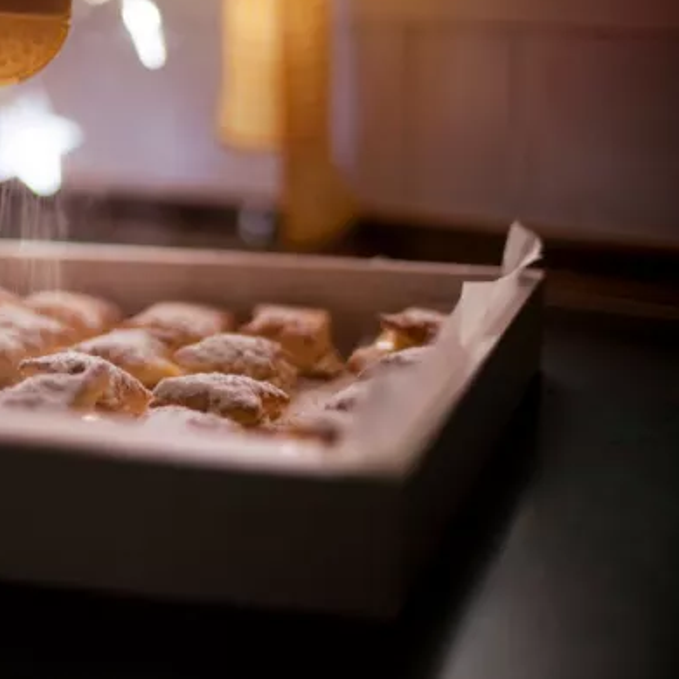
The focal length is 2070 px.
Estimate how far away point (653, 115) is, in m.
1.207
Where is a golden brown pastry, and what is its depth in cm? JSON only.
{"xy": [224, 396], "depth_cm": 96.2}
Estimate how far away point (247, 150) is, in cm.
139.3
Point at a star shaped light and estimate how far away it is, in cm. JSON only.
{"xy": [28, 143], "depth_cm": 140.6}
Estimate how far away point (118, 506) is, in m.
0.787
